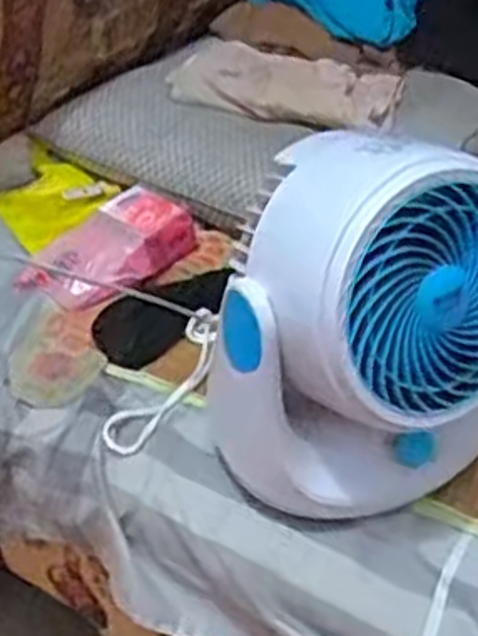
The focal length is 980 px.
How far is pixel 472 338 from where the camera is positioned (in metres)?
0.663

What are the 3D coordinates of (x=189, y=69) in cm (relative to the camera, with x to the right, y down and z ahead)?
(-5.6, -28.2, 110.3)

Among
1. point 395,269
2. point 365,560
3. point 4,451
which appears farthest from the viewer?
point 4,451

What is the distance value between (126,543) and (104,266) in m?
0.286

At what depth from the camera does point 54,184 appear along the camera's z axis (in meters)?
1.073

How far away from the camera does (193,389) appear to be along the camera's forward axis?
0.829 m

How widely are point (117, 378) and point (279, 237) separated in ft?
0.852

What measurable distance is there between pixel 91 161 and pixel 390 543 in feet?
1.811

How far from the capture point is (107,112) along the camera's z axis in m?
1.080

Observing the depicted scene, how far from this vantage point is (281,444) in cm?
71.2

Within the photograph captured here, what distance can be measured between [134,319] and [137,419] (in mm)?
111

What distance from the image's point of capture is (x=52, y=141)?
1.066 metres

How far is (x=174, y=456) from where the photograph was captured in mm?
779

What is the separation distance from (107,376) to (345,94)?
1.407ft

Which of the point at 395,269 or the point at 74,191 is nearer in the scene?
the point at 395,269

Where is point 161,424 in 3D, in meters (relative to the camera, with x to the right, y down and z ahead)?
(-0.062, 0.085, 0.795)

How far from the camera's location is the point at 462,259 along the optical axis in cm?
64.1

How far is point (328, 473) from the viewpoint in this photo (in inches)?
28.23

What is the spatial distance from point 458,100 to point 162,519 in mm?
653

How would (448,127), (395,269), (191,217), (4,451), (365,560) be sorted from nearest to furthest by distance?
1. (395,269)
2. (365,560)
3. (4,451)
4. (191,217)
5. (448,127)

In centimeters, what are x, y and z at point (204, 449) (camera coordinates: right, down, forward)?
(-2.7, 10.4, 78.6)

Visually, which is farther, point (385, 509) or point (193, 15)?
point (193, 15)
